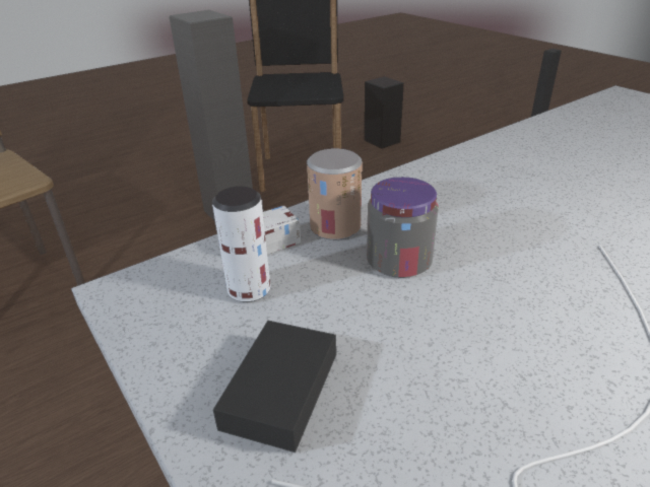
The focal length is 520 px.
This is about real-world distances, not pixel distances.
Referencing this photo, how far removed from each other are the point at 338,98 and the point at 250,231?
6.149 feet

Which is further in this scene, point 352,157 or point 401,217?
point 352,157

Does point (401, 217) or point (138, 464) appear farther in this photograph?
point (138, 464)

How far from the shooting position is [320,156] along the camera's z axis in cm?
70.6

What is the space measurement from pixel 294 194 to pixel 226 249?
78.07 inches

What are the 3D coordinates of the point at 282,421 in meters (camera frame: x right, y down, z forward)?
(-0.036, 0.153, 0.447)

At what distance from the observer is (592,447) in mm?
450

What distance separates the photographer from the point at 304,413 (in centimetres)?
46.3

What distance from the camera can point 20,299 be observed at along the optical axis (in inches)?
75.94

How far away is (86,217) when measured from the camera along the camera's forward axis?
2.415m

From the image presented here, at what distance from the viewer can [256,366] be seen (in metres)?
0.499

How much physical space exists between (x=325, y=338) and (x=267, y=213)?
0.252 metres

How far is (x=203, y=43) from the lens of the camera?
187.8cm

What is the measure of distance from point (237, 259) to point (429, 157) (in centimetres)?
49.8

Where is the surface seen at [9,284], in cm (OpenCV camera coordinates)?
(-121.7, 15.9, 200.8)

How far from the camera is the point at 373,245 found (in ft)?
2.128

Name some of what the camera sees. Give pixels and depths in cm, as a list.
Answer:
- jar (401, 226): 60.9 cm
- can (242, 242): 57.4 cm
- box (276, 386): 47.9 cm

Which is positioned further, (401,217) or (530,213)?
(530,213)
